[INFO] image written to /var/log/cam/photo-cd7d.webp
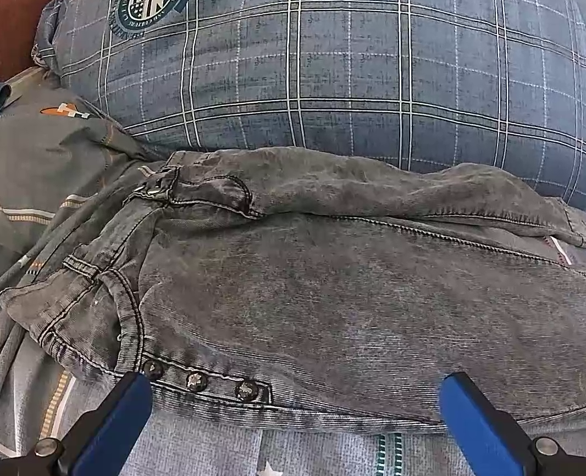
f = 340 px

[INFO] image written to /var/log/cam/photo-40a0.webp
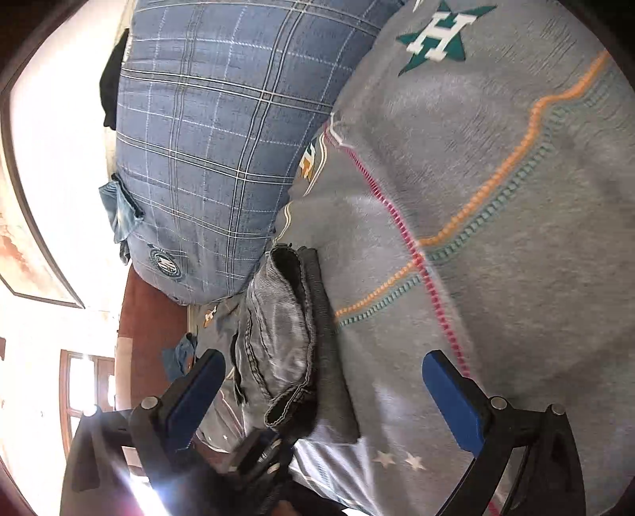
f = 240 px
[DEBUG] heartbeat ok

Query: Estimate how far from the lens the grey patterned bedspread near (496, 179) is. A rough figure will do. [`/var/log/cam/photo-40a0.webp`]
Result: 0.08 m
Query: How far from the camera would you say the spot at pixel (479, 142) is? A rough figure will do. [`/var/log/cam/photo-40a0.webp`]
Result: 0.09 m
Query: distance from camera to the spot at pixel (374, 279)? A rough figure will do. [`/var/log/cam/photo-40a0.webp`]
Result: 0.17 m
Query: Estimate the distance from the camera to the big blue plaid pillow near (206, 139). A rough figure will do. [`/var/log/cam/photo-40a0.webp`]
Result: 0.30 m
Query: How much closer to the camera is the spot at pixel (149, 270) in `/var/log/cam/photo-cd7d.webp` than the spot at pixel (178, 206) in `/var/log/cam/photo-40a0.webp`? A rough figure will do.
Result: 0.18 m
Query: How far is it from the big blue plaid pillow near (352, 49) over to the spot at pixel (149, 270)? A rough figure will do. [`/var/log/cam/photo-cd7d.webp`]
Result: 0.40 m
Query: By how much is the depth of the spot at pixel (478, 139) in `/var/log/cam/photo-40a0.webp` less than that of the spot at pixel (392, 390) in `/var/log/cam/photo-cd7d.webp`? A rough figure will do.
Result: 0.08 m
